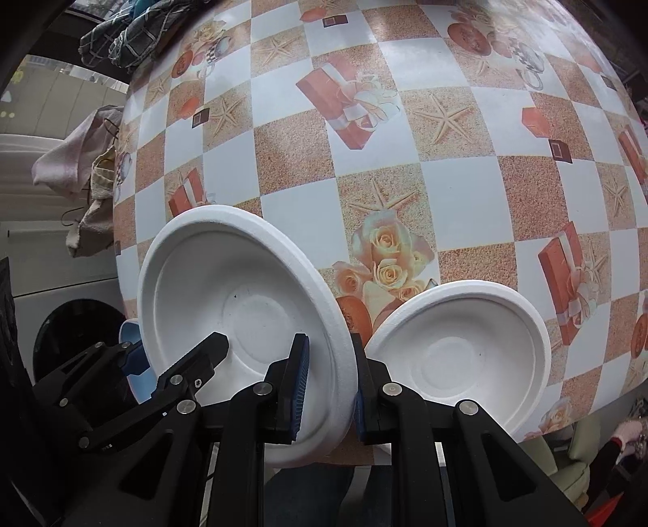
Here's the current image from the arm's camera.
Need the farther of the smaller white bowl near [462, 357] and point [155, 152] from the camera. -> point [155, 152]
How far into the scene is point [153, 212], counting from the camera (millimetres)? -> approximately 224 mm
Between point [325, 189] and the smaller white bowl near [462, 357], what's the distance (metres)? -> approximately 0.151 m
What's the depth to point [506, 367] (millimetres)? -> approximately 128 mm
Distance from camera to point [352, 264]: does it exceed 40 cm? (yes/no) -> no
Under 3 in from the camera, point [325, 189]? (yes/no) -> no
